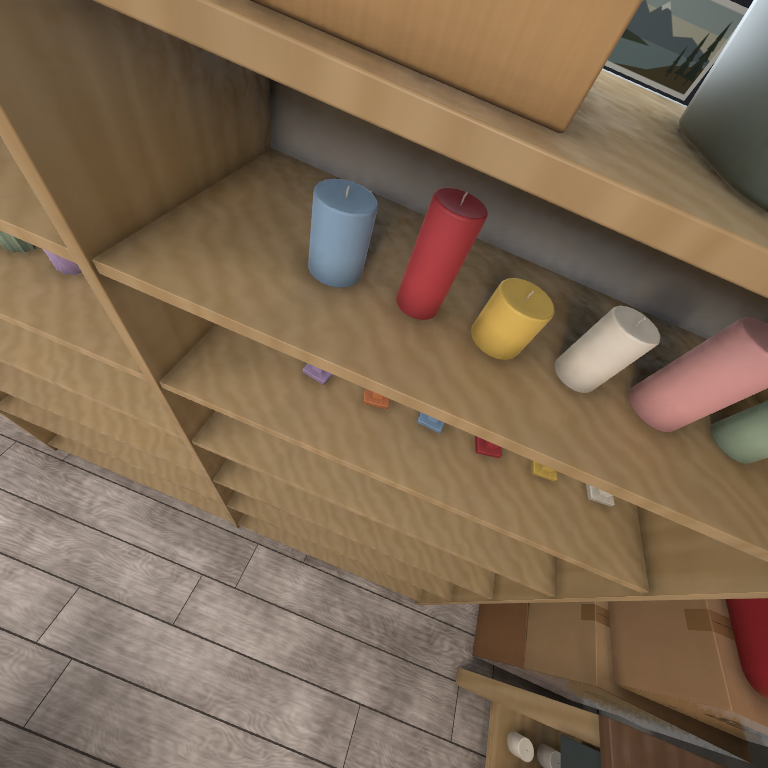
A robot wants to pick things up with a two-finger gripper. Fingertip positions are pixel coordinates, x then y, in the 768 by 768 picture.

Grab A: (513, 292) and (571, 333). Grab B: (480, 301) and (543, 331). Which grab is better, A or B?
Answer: B

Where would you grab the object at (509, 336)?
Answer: [[482, 296], [543, 338]]

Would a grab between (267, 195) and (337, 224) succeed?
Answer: No

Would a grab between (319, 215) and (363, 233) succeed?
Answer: No

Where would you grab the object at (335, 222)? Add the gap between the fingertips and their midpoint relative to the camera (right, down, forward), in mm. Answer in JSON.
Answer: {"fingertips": [[303, 212], [380, 231]], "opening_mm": 90, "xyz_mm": [-48, -189, 385]}

